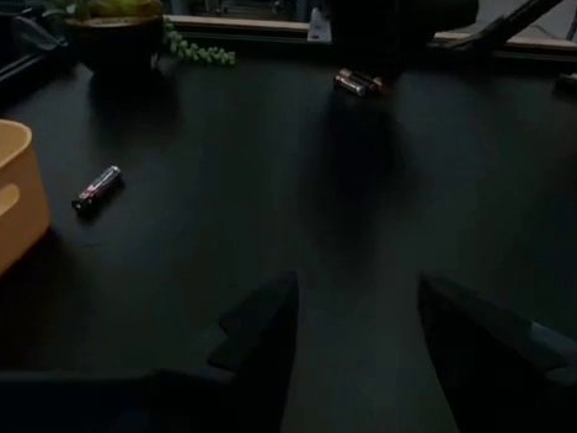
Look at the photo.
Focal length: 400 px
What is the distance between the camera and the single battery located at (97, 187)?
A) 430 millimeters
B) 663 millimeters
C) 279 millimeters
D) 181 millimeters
C
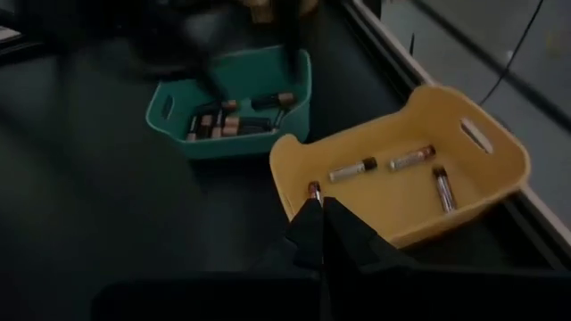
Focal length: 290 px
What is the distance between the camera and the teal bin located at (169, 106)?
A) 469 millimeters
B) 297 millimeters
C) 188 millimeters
B
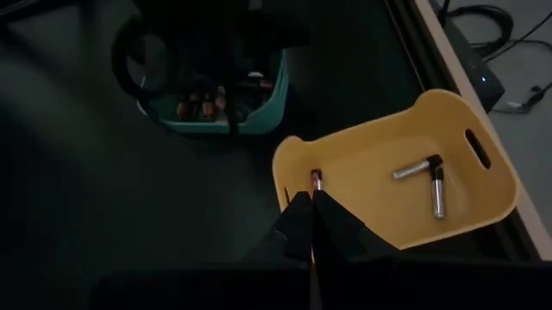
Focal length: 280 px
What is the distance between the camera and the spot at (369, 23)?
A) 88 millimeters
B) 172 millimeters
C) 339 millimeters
C
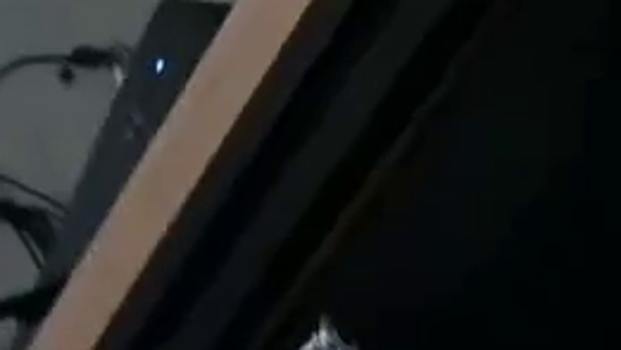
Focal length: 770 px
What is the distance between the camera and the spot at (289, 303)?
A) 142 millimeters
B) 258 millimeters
A
